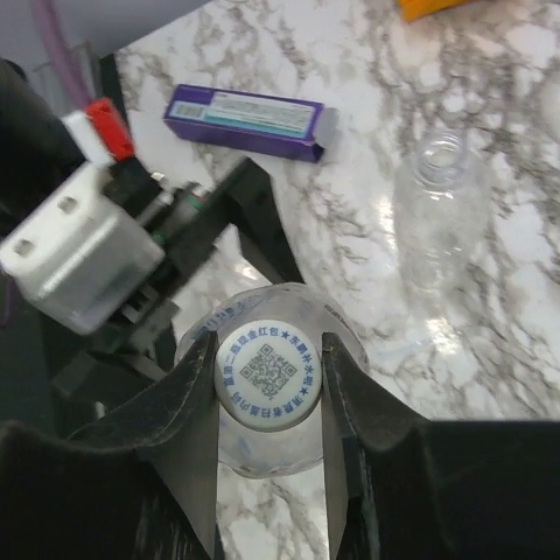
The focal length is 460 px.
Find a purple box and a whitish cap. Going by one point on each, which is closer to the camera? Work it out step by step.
Purple box: at (250, 117), depth ≈ 48.6 cm
Whitish cap: at (268, 373), depth ≈ 10.6 cm
Compare the depths: 10.6 < 48.6
Closer: whitish cap
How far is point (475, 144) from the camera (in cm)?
45.2
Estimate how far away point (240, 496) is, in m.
0.07
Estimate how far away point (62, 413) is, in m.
0.50
